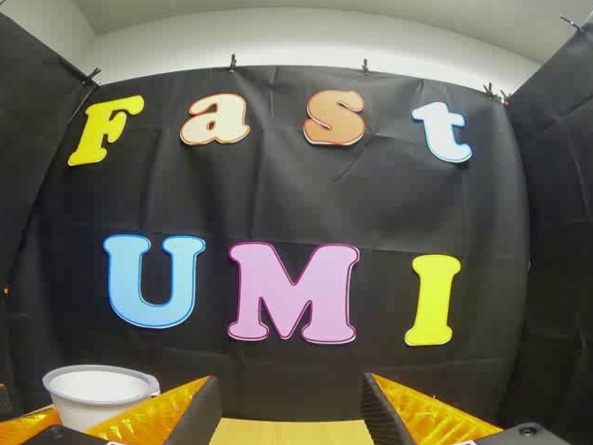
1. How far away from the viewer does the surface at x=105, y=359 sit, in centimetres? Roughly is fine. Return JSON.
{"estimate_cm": 69}
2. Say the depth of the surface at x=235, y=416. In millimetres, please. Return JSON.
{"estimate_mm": 678}
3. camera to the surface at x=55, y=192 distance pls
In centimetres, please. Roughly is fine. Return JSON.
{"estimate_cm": 78}
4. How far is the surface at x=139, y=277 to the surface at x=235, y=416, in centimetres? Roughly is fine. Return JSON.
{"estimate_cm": 54}
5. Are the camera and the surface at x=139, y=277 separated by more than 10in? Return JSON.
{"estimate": true}
